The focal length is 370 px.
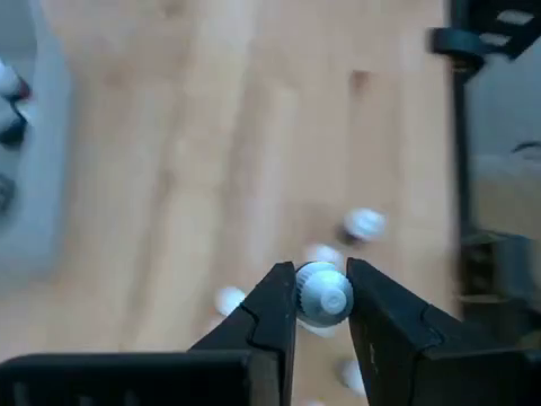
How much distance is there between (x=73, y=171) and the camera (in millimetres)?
275

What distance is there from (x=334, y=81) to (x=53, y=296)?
275mm

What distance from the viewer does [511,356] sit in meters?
0.037

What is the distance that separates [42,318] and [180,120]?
6.75 inches

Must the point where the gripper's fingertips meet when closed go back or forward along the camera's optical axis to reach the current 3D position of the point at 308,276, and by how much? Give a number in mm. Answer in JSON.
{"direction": "back", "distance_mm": 18}

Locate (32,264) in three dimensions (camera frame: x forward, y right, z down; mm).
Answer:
(232, -149, 38)

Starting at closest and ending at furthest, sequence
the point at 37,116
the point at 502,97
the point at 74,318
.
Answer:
1. the point at 37,116
2. the point at 74,318
3. the point at 502,97

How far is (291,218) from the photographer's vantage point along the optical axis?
0.919 ft

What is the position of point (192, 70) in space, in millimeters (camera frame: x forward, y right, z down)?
(313, -66, -112)

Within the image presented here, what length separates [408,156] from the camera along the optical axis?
1.011ft

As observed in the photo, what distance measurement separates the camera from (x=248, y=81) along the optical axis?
0.315 meters

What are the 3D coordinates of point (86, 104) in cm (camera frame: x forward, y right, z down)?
(29.4, -14.6, -7.8)

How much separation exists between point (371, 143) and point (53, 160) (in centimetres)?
24.0

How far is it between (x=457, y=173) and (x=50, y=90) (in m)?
0.315

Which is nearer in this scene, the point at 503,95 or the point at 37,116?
the point at 37,116

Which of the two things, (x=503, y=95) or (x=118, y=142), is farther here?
(x=503, y=95)

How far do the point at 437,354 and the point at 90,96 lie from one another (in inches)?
12.37

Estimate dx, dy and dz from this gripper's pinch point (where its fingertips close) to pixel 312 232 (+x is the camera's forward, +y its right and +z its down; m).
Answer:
(0.169, 0.018, 0.002)

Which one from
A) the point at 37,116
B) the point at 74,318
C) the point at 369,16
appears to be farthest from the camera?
the point at 369,16

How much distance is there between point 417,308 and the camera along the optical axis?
0.072 m

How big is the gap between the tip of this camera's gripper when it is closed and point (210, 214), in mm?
177

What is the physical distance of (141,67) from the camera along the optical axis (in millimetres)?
309

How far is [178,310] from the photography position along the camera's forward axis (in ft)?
0.826

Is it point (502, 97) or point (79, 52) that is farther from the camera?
point (502, 97)

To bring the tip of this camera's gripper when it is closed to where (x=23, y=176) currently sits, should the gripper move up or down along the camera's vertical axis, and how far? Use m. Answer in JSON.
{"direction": "up", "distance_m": 0.035}

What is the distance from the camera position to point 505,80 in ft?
4.675

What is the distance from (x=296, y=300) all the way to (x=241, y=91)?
9.92 inches
